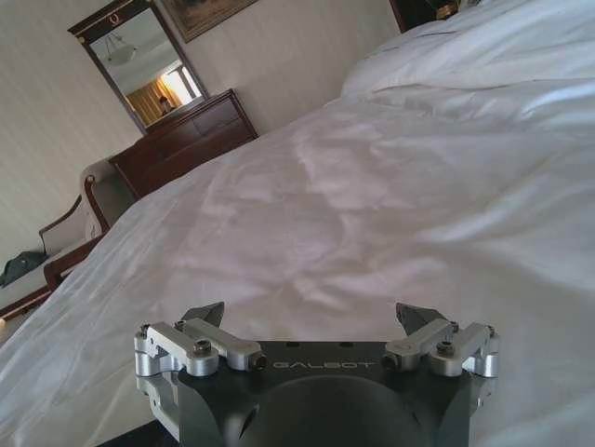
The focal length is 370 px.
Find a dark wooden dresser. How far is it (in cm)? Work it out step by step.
Pixel: (209, 129)
Endpoints: (121, 173), (243, 111)
Span in the image = √((243 - 121)² + (173 - 111)²) = 137 px
Real span ≈ 112.7 cm
Depth = focal length × real span / span in the image = 370 × 112.7 / 137 = 304.4 cm
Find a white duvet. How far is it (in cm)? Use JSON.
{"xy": [437, 188], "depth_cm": 42.4}
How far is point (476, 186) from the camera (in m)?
0.387
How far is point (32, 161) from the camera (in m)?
3.306
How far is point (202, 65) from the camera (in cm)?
319.3
